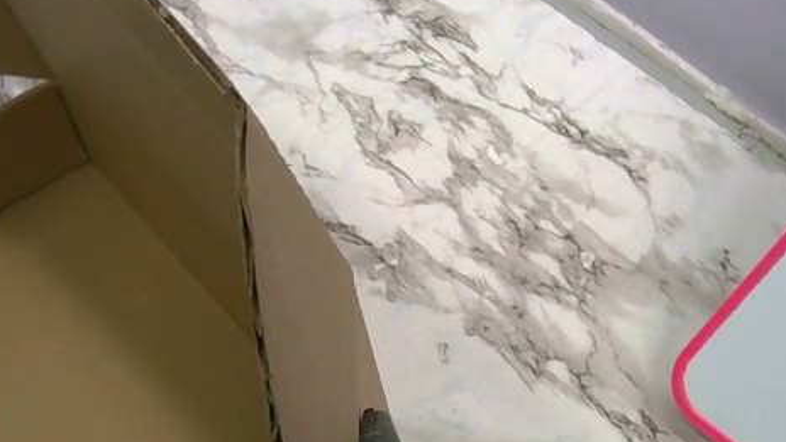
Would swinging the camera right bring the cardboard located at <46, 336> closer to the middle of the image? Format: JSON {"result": "no"}
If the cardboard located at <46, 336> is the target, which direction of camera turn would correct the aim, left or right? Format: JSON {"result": "left"}
